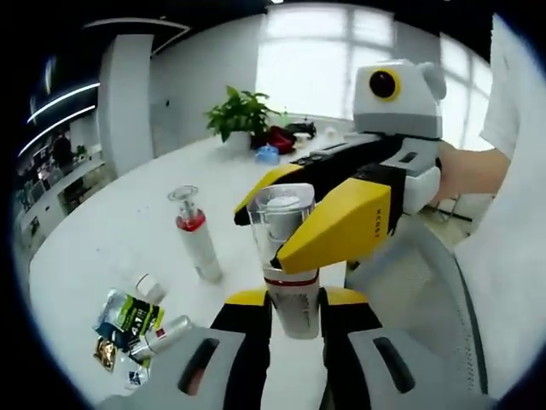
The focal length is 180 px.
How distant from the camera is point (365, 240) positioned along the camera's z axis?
0.066 m

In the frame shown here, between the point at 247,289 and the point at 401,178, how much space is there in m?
0.280

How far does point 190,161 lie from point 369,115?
927 mm

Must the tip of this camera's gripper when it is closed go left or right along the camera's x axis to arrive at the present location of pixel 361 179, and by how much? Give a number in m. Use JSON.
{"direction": "right", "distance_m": 0.033}

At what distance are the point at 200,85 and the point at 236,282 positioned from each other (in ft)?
9.195

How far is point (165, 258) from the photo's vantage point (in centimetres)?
30.3

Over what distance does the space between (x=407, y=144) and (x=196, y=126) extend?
9.597 ft

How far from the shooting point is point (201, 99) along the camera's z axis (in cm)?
203.4

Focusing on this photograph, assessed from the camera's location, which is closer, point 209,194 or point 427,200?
point 427,200

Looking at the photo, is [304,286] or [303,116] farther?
[303,116]

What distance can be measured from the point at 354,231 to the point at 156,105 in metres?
3.671

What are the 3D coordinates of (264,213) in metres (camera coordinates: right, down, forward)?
(-0.010, 0.001, 0.068)

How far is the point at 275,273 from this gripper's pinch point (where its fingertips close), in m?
0.049

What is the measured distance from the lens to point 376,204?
6.1cm

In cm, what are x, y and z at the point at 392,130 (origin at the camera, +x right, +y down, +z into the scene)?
(8.2, -6.4, 11.8)

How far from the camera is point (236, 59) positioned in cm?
166.6

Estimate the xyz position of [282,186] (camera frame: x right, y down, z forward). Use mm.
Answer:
(-3, -11, 83)

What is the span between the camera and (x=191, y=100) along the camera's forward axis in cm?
205.1

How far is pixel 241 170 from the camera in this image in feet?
2.357

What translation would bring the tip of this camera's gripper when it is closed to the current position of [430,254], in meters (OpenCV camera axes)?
(0.178, 0.005, 0.046)

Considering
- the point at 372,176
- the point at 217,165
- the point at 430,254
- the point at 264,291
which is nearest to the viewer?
the point at 372,176

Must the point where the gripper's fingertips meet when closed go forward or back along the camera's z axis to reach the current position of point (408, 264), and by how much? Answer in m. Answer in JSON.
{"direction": "forward", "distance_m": 0.077}

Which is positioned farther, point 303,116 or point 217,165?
point 303,116

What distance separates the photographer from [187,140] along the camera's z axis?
2432 mm

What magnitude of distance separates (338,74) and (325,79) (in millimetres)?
164

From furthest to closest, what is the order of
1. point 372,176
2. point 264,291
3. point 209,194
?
point 209,194 > point 264,291 > point 372,176

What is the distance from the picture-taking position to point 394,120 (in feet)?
0.362
